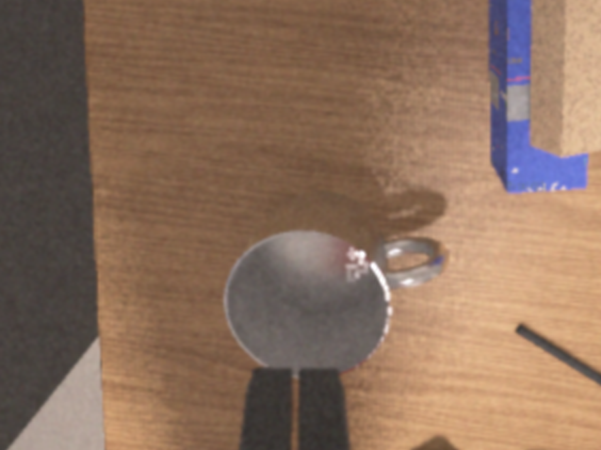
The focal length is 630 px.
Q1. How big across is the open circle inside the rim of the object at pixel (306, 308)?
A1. Approx. 0.08 m

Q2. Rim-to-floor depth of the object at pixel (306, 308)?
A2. Approx. 0.06 m

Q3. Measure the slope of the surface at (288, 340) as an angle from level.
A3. Approx. 88°

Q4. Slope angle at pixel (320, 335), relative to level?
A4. Approx. 88°

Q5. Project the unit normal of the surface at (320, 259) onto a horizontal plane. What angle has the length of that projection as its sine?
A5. Approx. 0°

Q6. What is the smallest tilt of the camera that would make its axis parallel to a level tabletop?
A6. Approx. 67°

